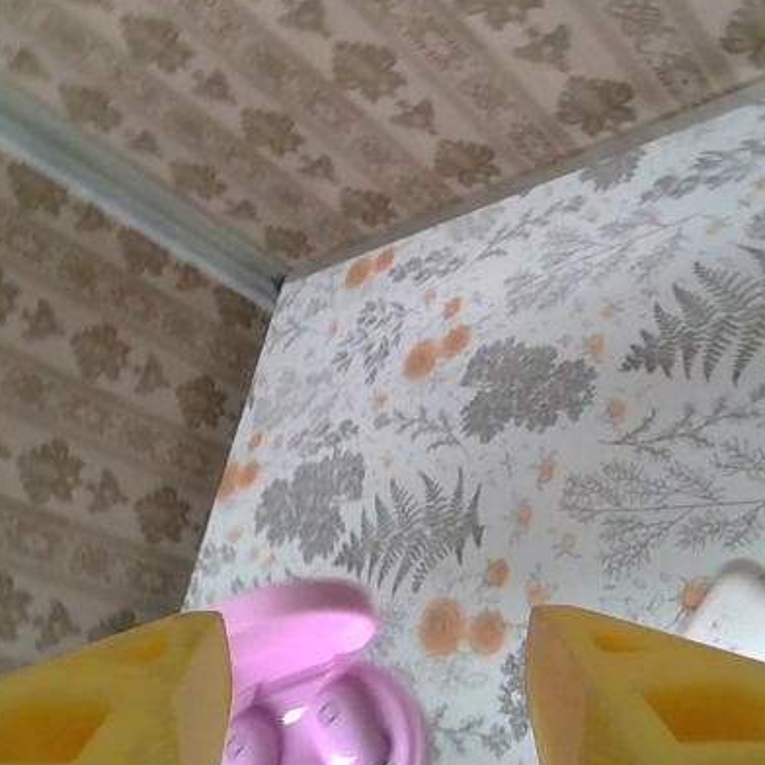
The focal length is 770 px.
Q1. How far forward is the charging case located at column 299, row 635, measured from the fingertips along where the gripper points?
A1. roughly 6.3cm

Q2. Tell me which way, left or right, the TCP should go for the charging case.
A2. left

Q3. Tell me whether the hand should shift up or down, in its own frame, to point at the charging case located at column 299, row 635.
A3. down

